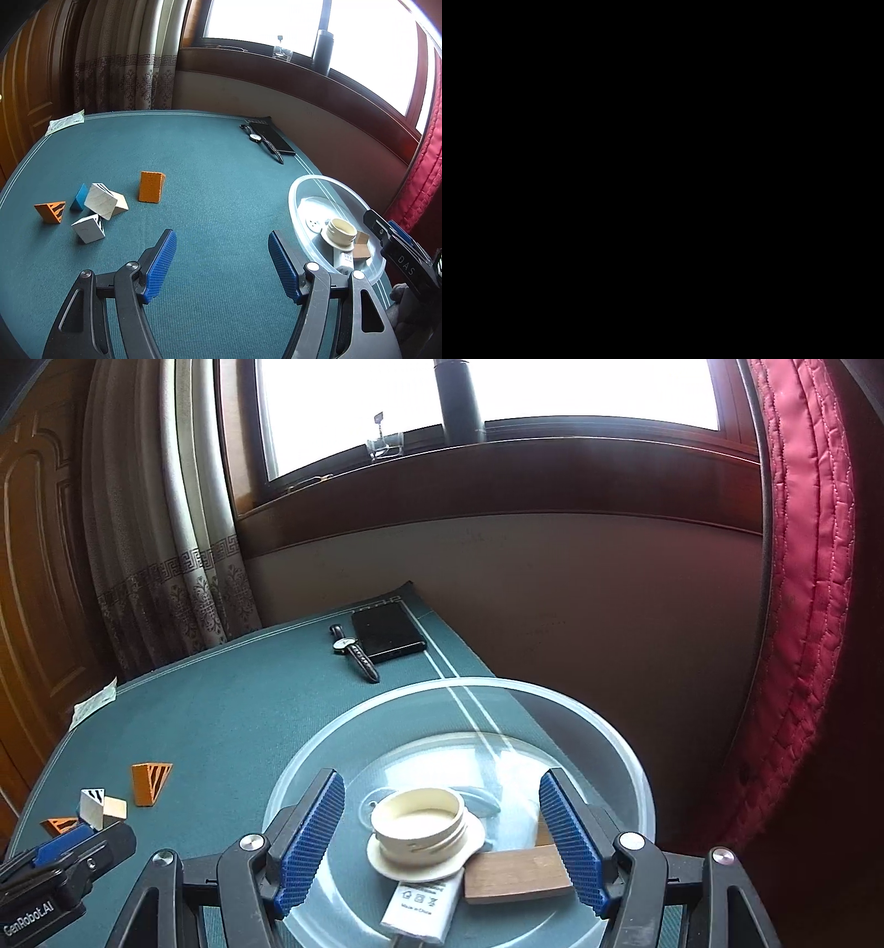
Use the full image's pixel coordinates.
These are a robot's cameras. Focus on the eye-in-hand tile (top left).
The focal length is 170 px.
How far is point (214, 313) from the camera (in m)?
0.132
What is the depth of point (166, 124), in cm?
39.8
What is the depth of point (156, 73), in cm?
55.3
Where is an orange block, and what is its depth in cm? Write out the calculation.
Location: (151, 188)
Edge pixels: (149, 203), (153, 171)
Span in the image = sqrt((153 - 149)**2 + (203 - 171)**2) = 32 px
Real span ~ 4.2 cm
Distance from the camera = focal length * real span / span in the image = 170 * 4.2 / 32 = 22.3 cm
